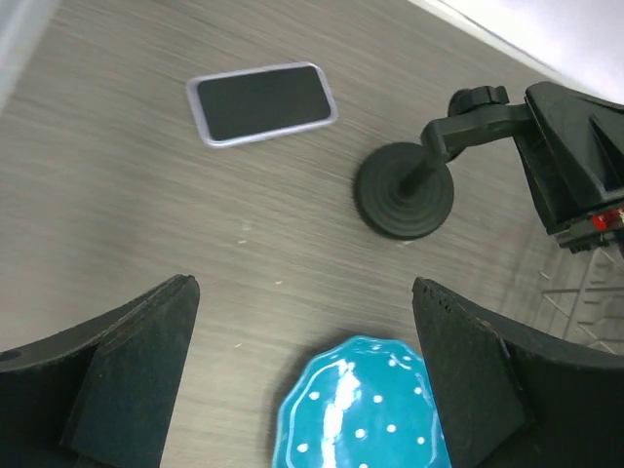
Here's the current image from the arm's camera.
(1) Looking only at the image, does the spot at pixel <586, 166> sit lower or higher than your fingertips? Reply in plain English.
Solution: The spot at pixel <586, 166> is higher in the image.
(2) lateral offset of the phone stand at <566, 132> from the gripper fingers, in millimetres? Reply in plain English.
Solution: Taken left-right from the claw, the phone stand at <566, 132> is located 147 millimetres to the right.
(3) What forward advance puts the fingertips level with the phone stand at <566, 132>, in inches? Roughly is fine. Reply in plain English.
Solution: For the fingertips to be even with the phone stand at <566, 132>, the arm must advance 4 inches.
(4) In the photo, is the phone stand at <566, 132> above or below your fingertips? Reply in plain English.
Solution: In the photo, the phone stand at <566, 132> is above the fingertips.
